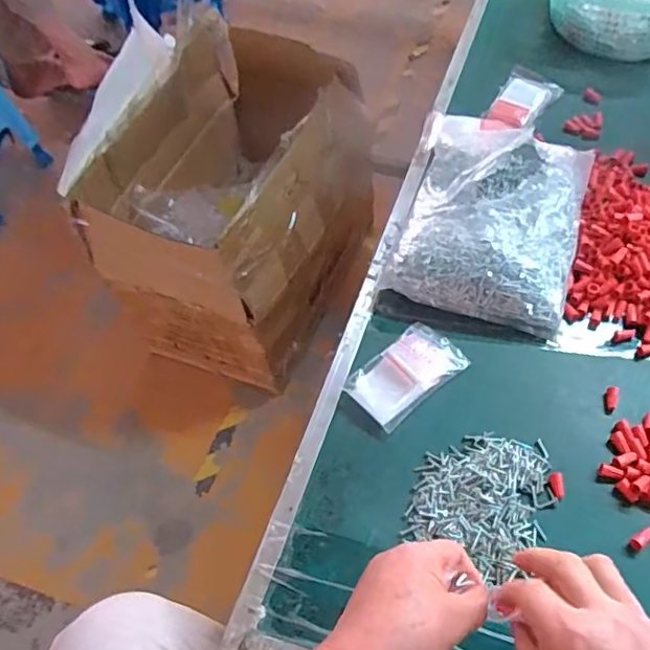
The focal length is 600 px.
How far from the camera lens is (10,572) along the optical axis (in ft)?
4.290

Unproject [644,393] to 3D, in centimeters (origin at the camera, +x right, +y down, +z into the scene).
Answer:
(32.2, 6.8, 56.3)

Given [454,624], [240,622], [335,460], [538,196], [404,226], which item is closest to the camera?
[454,624]

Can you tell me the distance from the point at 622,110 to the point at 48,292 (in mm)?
1306

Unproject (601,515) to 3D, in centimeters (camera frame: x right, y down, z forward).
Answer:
(24.9, 17.2, 49.7)

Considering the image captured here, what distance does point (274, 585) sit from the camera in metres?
0.506

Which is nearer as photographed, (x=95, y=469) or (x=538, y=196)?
(x=538, y=196)

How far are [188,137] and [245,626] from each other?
1308 mm

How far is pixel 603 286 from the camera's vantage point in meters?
0.632

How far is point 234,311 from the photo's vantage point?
1.231 metres

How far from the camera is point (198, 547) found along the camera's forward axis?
1307 millimetres

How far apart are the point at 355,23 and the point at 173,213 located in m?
1.203

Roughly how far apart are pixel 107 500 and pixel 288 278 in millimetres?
634

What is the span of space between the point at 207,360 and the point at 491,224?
0.970 meters

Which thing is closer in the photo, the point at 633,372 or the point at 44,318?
the point at 633,372

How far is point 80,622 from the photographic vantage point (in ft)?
1.899

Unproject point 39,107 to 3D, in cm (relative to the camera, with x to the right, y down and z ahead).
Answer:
(-88.1, -66.8, 213.5)

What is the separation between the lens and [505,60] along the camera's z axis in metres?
0.920

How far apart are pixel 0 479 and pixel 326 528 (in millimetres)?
1142

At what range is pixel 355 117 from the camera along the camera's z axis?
1508 millimetres

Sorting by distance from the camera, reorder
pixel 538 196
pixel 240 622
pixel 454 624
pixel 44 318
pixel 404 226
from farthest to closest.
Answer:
pixel 44 318 > pixel 404 226 > pixel 538 196 > pixel 240 622 > pixel 454 624

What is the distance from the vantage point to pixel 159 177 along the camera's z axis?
1521 mm
